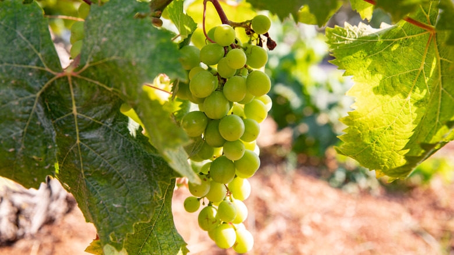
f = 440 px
What's the distance from my viewpoint to the green grape located at (247,165)? Roughly is fine.
=> About 10 inches
Find which of the point at (82,122) and the point at (363,118) lies farther from the camera.
=> The point at (363,118)
Camera-to-point at (262,82) range? Roughly is fine.
=> About 10 inches
What is the distance between the camera and the point at (36,14)? Roughly is fine.
=> About 8 inches
